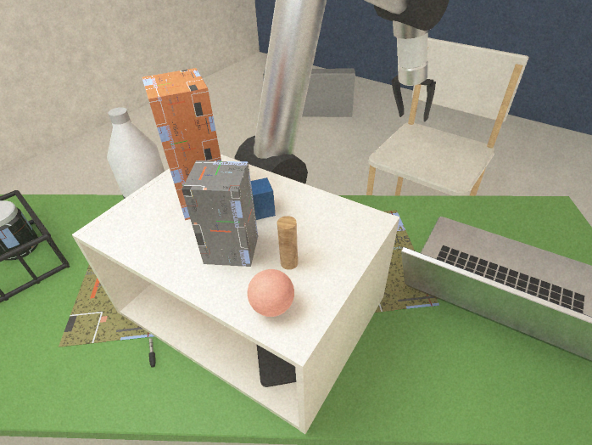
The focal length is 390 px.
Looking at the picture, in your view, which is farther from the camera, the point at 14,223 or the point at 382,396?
the point at 14,223

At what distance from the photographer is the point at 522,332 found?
0.672 meters

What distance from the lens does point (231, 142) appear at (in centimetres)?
272.8

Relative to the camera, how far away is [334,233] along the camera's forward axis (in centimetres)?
58.4

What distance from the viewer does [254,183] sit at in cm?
59.5

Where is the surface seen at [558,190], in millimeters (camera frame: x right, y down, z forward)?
(1505, -182, 2232)

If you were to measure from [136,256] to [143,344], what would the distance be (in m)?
0.211

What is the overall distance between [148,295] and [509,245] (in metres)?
0.741

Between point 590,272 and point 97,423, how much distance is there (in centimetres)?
91.6

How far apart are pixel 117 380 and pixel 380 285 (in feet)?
1.523

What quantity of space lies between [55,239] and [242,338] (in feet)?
1.726

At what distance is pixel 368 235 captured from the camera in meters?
0.578

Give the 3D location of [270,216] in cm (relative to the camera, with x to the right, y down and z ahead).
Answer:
(-4.0, -0.9, 61.5)

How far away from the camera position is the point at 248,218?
1.664 feet

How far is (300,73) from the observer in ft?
2.256

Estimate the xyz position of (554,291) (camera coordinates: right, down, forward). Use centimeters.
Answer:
(48.4, 13.0, 72.5)

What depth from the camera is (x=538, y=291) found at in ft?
2.383

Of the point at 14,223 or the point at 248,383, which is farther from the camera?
the point at 14,223

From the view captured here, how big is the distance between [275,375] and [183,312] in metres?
0.218

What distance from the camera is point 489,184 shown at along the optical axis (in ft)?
7.517
